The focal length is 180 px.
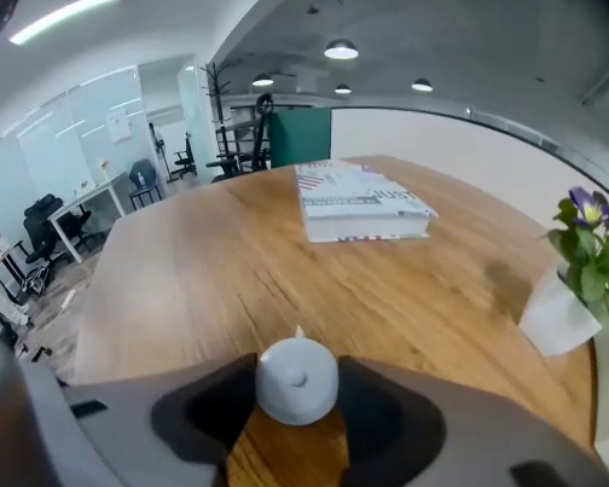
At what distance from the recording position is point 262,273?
0.171 m

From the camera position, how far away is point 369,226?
209 mm

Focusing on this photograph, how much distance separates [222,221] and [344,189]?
18.7 centimetres

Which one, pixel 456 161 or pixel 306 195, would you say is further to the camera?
pixel 456 161

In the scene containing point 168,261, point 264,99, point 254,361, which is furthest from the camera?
point 264,99

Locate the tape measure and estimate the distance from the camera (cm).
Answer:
(297, 380), 8.0 cm

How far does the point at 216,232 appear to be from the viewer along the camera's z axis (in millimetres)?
235

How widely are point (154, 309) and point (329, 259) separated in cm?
18.0

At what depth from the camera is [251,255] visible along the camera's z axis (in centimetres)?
19.4

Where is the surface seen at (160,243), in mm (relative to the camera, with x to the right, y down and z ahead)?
(-206, -5, 220)

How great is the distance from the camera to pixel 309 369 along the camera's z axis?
8.5 centimetres

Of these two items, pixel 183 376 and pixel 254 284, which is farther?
pixel 254 284

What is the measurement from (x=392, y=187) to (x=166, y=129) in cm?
520.8

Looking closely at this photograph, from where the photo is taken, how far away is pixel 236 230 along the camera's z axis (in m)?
0.239

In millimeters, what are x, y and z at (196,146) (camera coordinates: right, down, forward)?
(-2073, -1940, 3085)

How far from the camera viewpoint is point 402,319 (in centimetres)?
12.8

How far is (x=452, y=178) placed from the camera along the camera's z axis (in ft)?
1.926

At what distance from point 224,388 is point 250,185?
40.5 centimetres
